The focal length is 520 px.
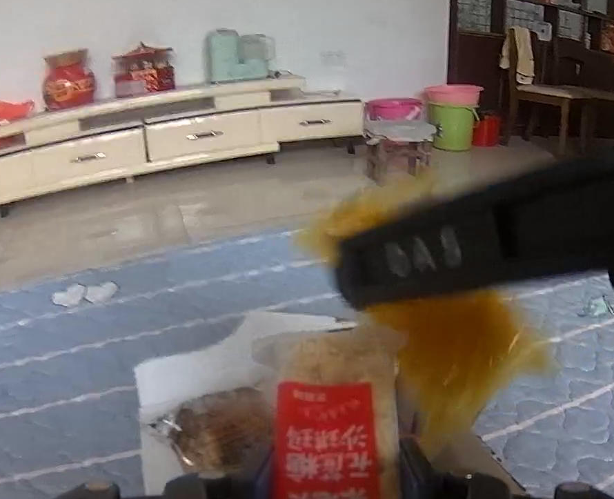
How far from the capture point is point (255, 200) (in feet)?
7.214

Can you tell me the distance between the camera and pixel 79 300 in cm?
45.3

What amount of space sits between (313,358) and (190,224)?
6.187ft

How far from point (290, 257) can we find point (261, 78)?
2.250 meters

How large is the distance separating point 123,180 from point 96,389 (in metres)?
2.363

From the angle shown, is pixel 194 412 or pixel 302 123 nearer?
pixel 194 412

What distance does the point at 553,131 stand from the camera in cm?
318.1

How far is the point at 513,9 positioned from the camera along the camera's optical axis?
2.992 metres

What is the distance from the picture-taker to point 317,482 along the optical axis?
119 millimetres

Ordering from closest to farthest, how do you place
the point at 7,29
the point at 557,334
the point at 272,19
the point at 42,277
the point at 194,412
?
the point at 194,412
the point at 557,334
the point at 42,277
the point at 7,29
the point at 272,19

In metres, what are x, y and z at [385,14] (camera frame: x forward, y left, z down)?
(2.745, -0.427, -1.374)

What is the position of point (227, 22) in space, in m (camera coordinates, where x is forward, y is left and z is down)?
(2.491, 0.421, -1.192)

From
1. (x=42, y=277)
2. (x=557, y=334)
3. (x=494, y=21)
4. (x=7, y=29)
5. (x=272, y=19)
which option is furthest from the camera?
(x=494, y=21)

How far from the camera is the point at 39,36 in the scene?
7.135 ft

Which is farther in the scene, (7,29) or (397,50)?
(397,50)

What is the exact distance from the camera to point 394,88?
2.934 meters

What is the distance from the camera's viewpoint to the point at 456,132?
282.4 centimetres

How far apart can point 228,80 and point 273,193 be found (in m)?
0.716

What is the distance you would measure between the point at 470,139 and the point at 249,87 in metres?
1.298

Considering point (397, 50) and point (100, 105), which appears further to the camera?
point (397, 50)

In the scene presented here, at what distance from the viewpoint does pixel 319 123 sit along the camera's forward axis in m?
2.664

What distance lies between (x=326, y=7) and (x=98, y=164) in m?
1.447

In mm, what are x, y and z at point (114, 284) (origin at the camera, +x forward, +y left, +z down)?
(478, 187, 29)
